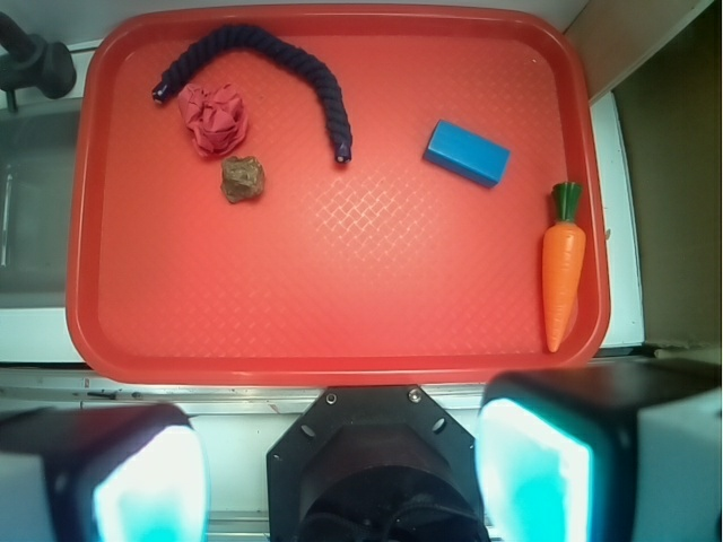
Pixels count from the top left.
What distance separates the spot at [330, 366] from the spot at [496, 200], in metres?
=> 0.180 m
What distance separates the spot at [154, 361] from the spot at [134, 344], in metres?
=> 0.022 m
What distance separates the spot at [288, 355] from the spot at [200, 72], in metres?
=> 0.237 m
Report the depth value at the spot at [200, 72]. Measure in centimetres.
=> Its depth is about 29.3 cm.
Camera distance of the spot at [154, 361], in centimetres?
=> The camera is 27.0 cm from the spot at [154, 361].
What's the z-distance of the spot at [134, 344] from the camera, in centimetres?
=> Its depth is about 27.6 cm.
